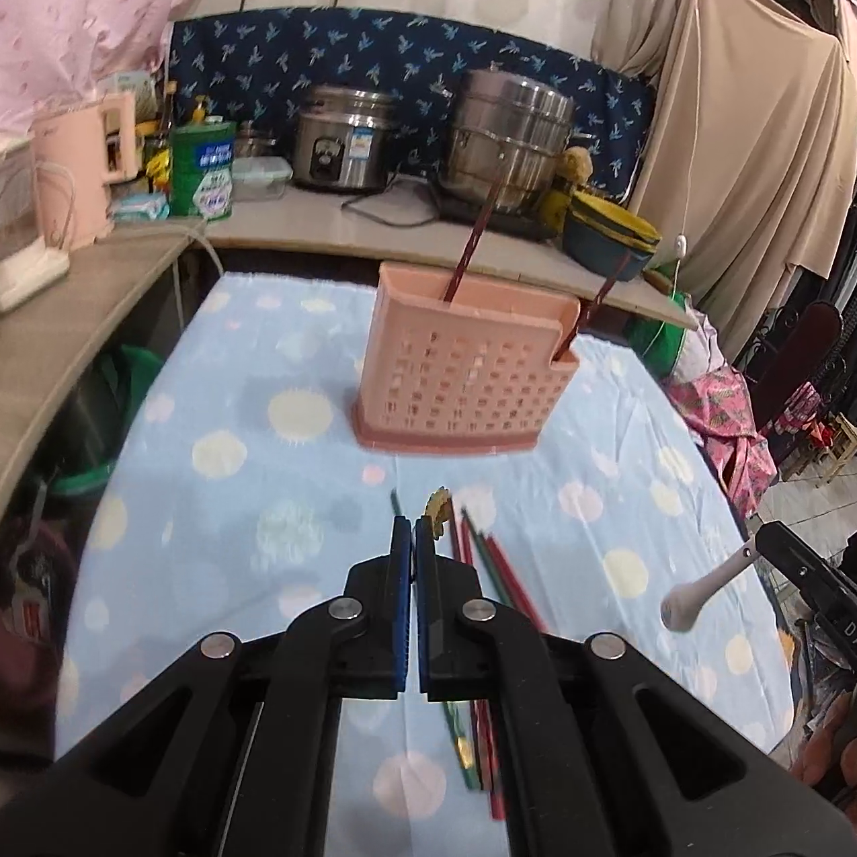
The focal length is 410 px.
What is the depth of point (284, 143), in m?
0.947
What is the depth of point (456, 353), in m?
0.307
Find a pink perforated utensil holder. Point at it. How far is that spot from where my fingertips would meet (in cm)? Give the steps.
Where the fingertips would meet: at (412, 527), depth ~ 13.1 cm
Pink perforated utensil holder: at (466, 376), depth ~ 32.0 cm
Ahead = object depth - fingertip depth = 32.0 - 13.1 = 18.9 cm
Right of the fingertips ~ 4.2 cm
Down from the fingertips ~ -6.9 cm
Total distance = sqrt(ahead**2 + right**2 + down**2) = sqrt(18.9**2 + 4.2**2 + (-6.9)**2) = 20.6 cm
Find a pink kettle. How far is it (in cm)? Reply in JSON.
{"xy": [85, 224], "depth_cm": 44.3}
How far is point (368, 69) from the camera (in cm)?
81.8
